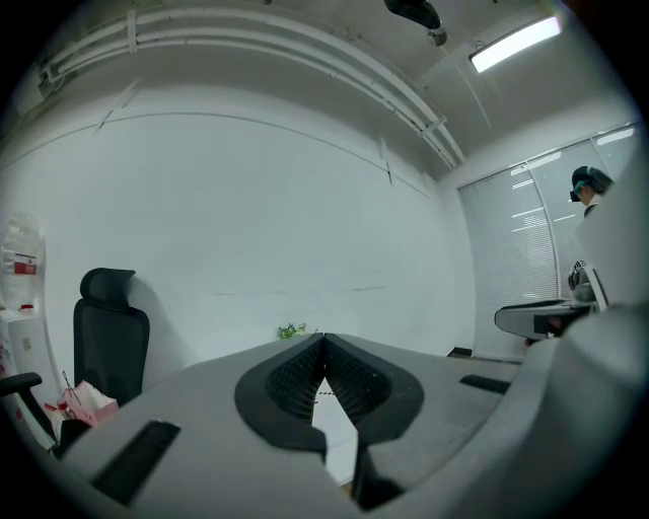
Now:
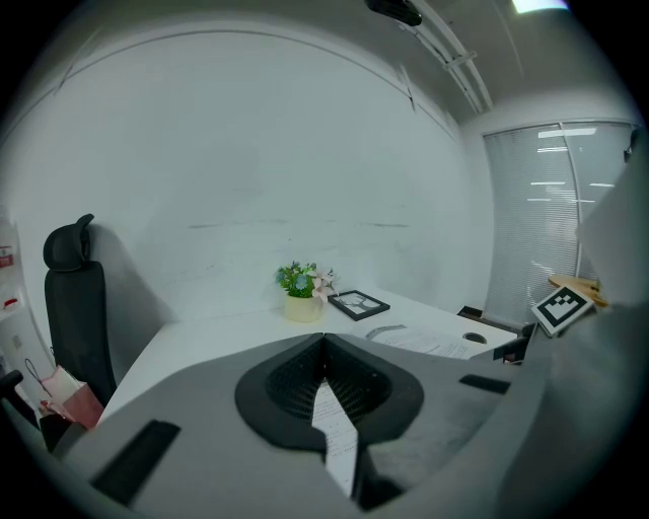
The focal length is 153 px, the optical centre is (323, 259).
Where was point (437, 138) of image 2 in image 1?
[412, 203]
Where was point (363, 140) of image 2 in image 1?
[345, 223]
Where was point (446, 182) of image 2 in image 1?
[421, 241]
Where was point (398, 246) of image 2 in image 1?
[375, 305]
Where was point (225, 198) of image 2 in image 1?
[243, 274]
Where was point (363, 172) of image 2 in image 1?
[344, 250]
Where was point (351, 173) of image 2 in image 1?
[334, 252]
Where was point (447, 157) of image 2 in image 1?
[423, 218]
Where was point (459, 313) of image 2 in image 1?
[449, 355]
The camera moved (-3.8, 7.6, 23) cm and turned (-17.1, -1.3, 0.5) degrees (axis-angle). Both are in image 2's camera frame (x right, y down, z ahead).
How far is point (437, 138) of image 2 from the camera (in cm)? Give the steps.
Match in image 1: (412, 203)
Lens distortion: too large to triangulate
Depth by eye ≈ 97.5 cm
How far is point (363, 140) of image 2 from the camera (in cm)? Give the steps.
Match in image 1: (345, 223)
Lens distortion: too large to triangulate
Depth by eye ≈ 63.0 cm
